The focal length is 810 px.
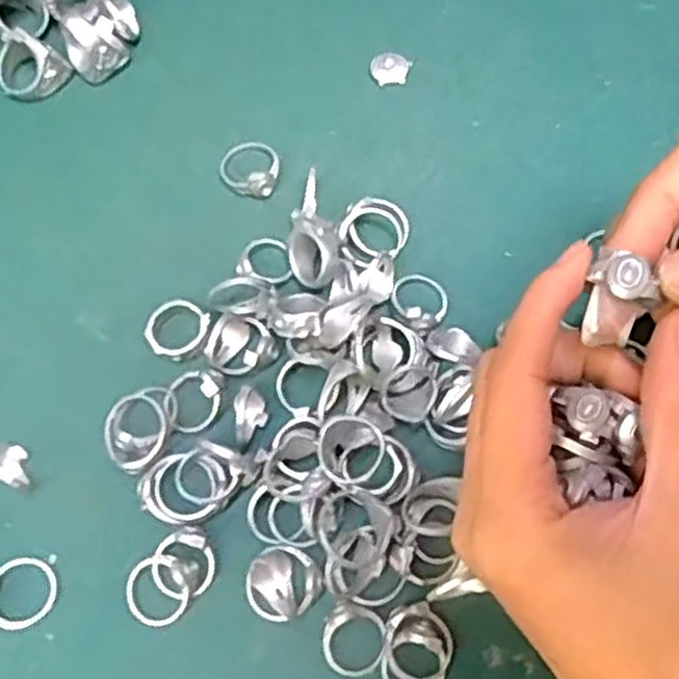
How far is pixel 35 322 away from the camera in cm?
31.4

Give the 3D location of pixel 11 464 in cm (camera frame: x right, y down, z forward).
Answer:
(-11.0, 4.2, 29.6)

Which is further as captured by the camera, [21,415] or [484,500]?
[21,415]

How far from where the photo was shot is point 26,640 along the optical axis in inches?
11.08

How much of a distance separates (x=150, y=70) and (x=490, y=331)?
180mm

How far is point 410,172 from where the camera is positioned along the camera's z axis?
32.6 cm

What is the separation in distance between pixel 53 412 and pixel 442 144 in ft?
0.589

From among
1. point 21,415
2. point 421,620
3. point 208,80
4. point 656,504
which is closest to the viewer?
point 656,504

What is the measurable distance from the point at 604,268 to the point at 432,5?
206 millimetres

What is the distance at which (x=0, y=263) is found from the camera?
0.321 metres

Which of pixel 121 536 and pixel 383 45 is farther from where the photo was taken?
pixel 383 45

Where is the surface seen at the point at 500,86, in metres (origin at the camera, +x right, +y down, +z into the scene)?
(0.069, -0.108, 0.335)

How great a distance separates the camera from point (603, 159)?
0.320 m

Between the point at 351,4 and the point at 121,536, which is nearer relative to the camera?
the point at 121,536

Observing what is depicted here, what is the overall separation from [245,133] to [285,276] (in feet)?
0.218

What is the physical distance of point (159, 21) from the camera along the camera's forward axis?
0.352 meters

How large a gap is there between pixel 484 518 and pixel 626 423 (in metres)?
0.048

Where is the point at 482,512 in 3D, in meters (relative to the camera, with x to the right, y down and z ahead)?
(0.033, 0.039, 0.186)

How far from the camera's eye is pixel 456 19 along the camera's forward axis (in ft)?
1.141

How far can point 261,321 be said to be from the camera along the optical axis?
0.305 meters

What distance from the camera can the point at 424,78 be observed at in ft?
1.111

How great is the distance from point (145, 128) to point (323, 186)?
7.7 cm

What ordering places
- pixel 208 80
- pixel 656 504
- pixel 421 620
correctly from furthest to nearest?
pixel 208 80 → pixel 421 620 → pixel 656 504
